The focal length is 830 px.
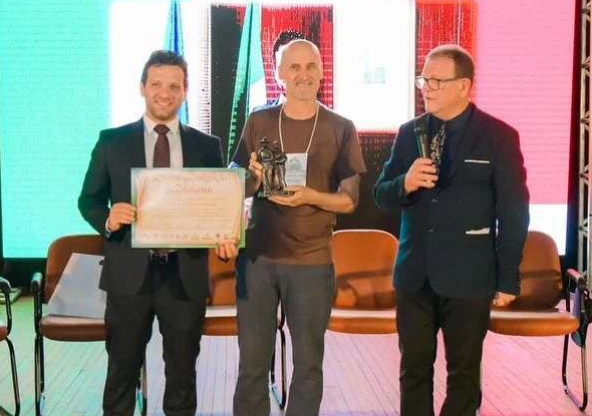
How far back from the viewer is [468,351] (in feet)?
10.8

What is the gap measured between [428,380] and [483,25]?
16.1 ft

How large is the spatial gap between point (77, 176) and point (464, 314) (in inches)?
197

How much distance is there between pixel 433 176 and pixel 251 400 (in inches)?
46.7

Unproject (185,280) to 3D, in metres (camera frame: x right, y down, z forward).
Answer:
(-0.44, 0.29, 3.25)

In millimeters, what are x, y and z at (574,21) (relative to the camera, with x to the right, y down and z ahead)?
(2514, -1687, 7704)

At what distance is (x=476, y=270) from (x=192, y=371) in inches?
47.7

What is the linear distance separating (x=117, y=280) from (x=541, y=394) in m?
2.72

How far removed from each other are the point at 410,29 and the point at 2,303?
4.50m

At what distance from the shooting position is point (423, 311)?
3350mm

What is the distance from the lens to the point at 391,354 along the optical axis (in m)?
5.80

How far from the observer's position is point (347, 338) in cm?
631

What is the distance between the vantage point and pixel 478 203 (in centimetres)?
325

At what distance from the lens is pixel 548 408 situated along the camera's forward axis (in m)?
4.50

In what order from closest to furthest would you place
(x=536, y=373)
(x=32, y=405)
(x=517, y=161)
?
(x=517, y=161) < (x=32, y=405) < (x=536, y=373)

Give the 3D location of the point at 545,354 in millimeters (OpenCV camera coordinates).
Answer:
(1713, 1010, 5791)

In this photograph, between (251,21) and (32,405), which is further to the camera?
(251,21)

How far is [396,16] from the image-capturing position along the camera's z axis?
24.5 ft

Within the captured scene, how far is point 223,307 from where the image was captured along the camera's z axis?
4706 mm

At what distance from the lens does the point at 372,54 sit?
24.6ft

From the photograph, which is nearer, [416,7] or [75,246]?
[75,246]

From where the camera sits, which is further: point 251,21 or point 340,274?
point 251,21

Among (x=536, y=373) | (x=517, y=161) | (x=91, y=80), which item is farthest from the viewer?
(x=91, y=80)
